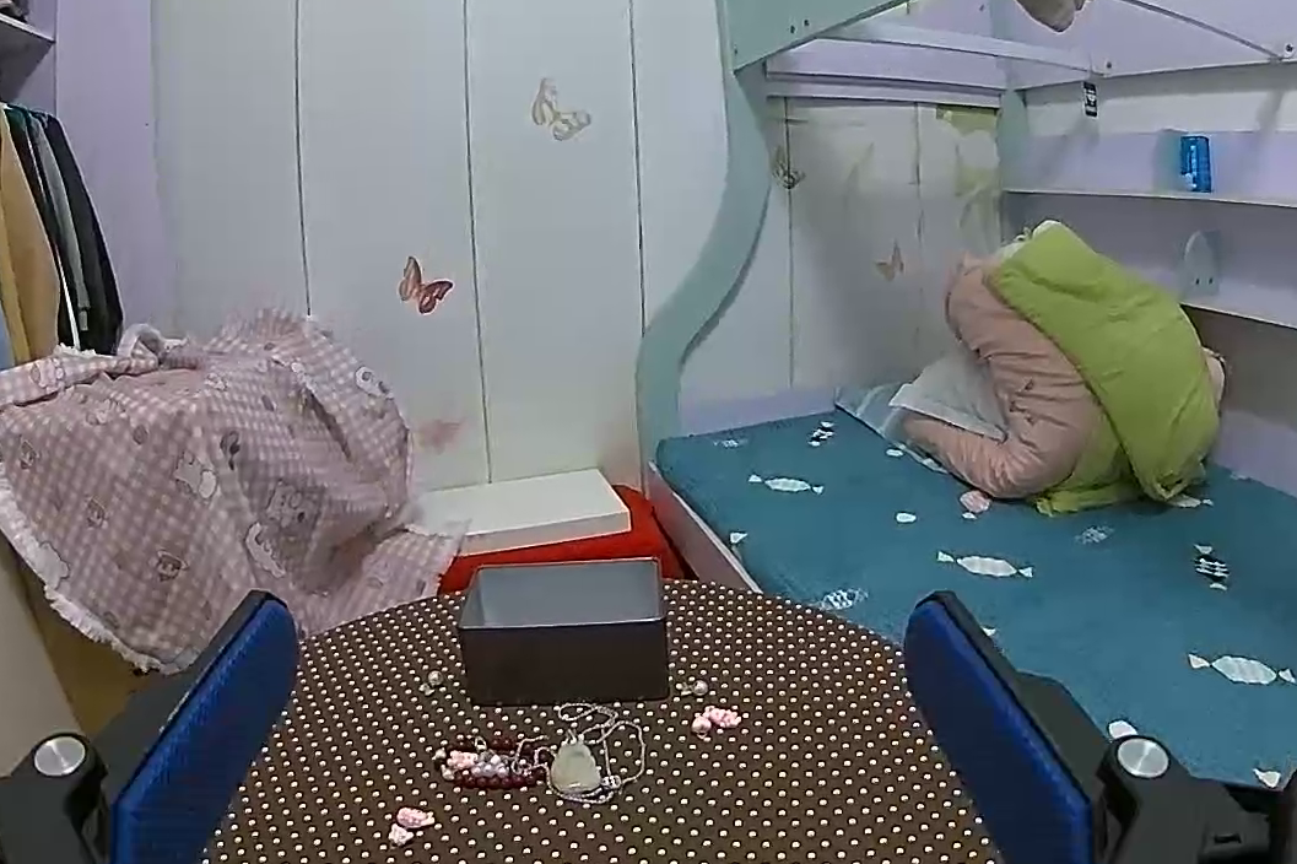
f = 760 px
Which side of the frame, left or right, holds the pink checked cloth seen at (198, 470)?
Left.

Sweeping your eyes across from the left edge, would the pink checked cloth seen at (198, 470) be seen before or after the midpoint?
Before.

